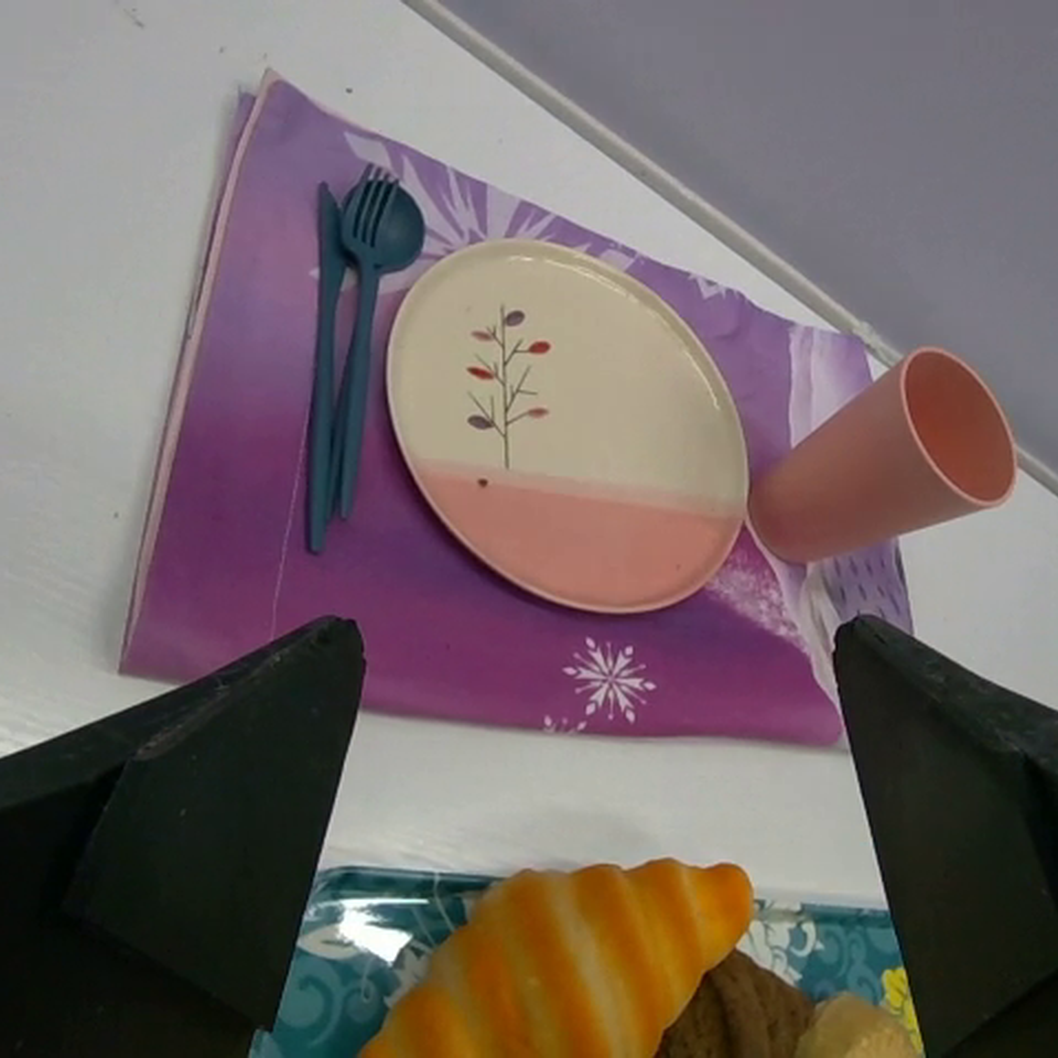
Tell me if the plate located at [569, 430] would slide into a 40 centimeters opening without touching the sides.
yes
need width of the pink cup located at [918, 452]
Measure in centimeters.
The width of the pink cup located at [918, 452] is 7 centimeters.
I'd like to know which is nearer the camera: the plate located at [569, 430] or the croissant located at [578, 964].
Checking the plate located at [569, 430] against the croissant located at [578, 964], the one with less depth is the croissant.
